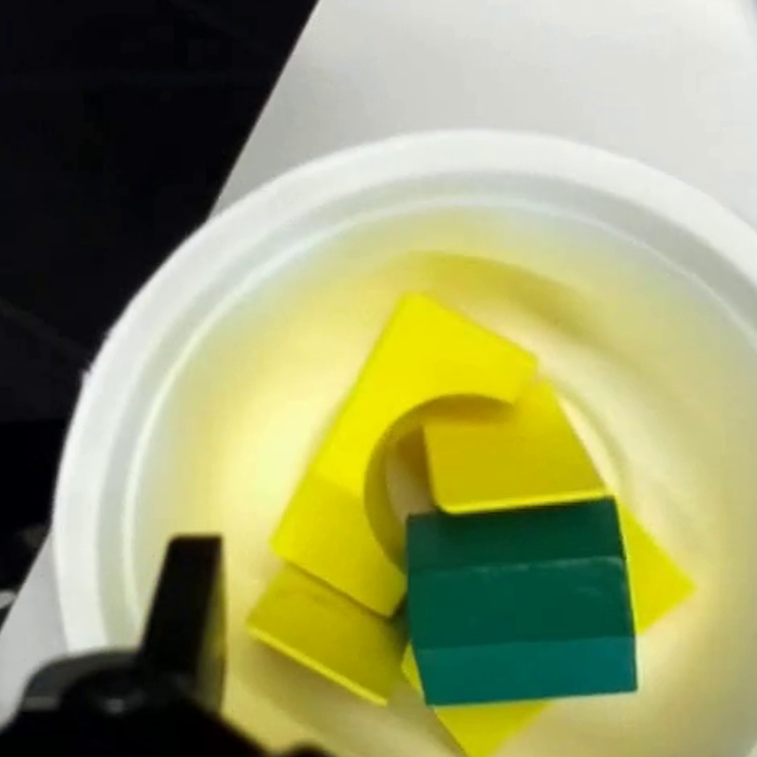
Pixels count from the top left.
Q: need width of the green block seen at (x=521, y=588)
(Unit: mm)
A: Just about 40 millimeters.
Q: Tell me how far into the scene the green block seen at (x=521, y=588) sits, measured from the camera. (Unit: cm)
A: It's roughly 21.9 centimeters from the lens.
